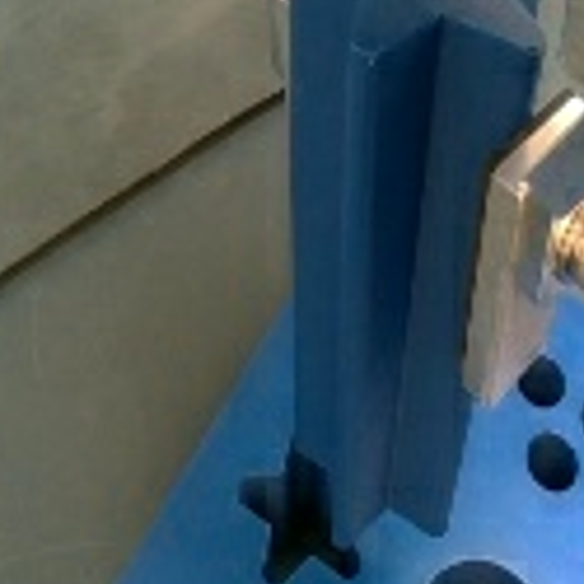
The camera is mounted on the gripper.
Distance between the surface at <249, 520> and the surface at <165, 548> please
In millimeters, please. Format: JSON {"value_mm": 28}
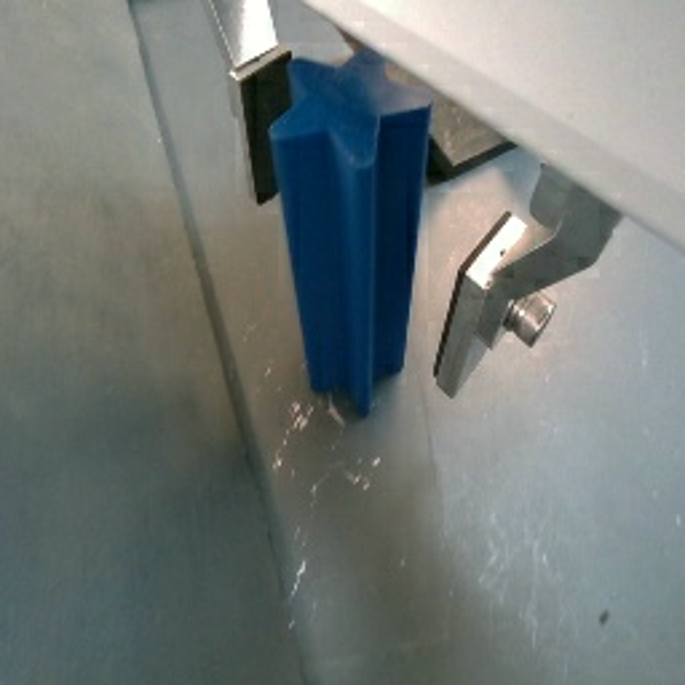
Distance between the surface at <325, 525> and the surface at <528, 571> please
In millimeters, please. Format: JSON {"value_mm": 76}
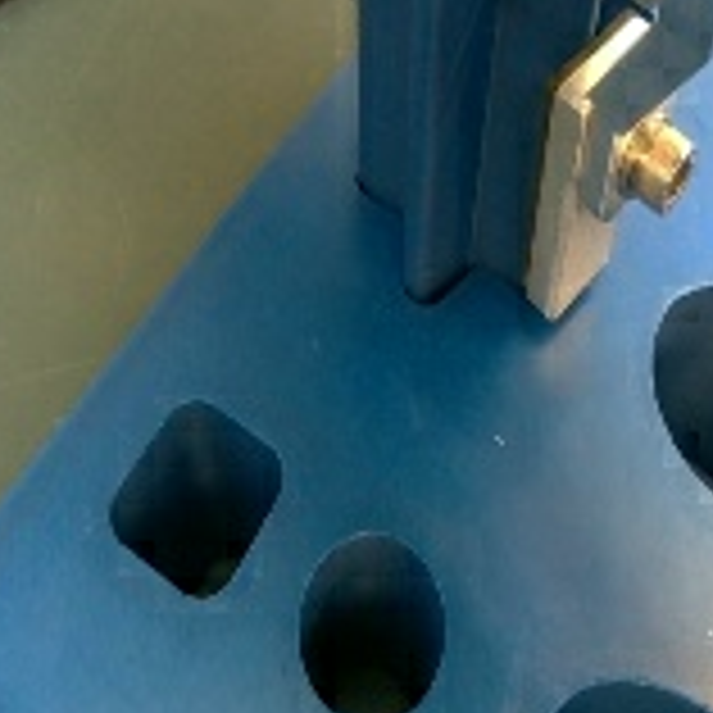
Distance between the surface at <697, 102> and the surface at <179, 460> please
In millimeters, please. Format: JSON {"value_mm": 137}
